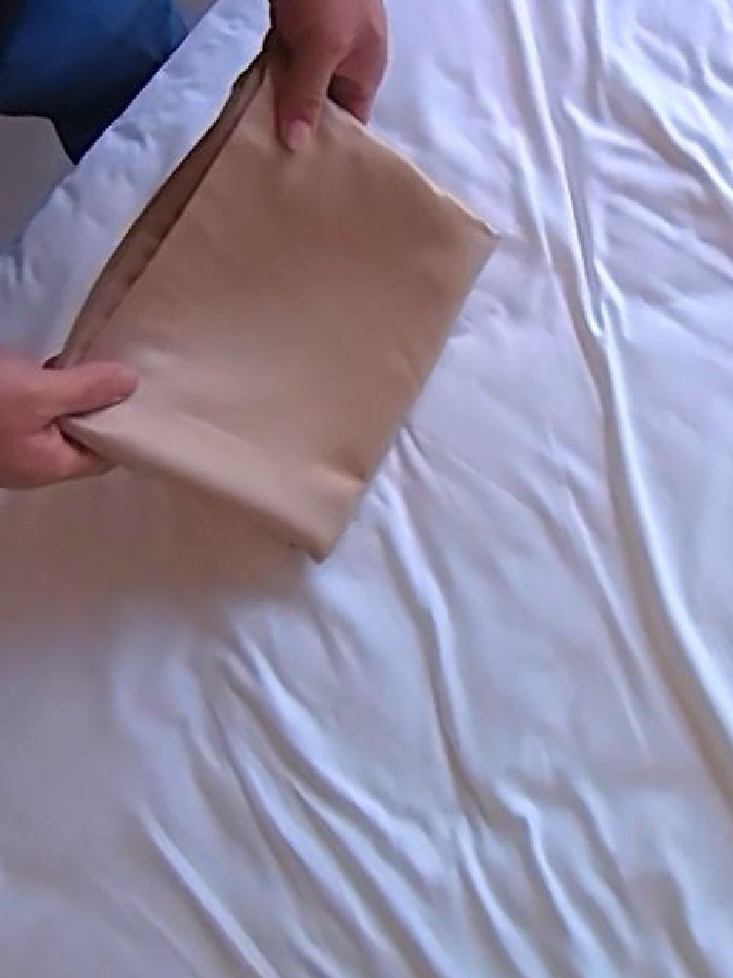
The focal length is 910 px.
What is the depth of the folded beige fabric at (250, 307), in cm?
58.8
